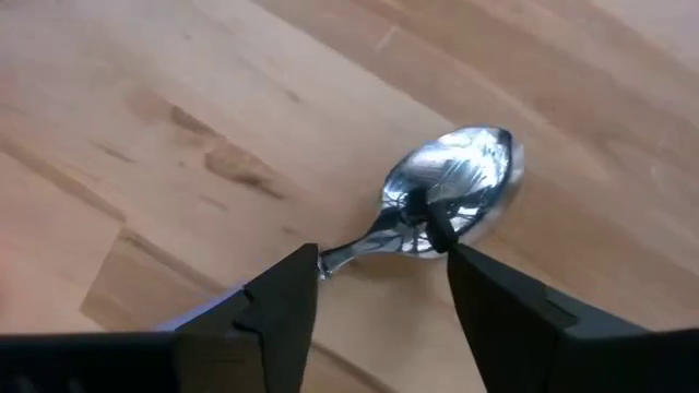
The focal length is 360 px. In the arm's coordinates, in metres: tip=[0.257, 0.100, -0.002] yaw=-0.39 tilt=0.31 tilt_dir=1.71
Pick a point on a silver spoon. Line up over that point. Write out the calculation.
Silver spoon: at (453, 191)
Going straight down, the gripper lands at: (390, 256)
Gap right in the picture ≈ 0.019 m
Gap up in the picture ≈ 0.021 m
Picture right, in the arm's axes = (cos(yaw), sin(yaw)) = (cos(-0.39), sin(-0.39)) = (0.925, -0.380)
Picture up, in the arm's axes = (-sin(yaw), cos(yaw)) = (0.380, 0.925)
Move = gap right × picture right + gap up × picture up = 0.019 × (0.925, -0.380) + 0.021 × (0.380, 0.925) = (0.026, 0.012) m
New position = tip + move = (0.257, 0.100) + (0.026, 0.012) = (0.283, 0.112) m
Length of the move = √(0.026² + 0.012²) = 0.029 m
Already lined up (within 0.02 m)? 0.029 ≥ 0.02, so no
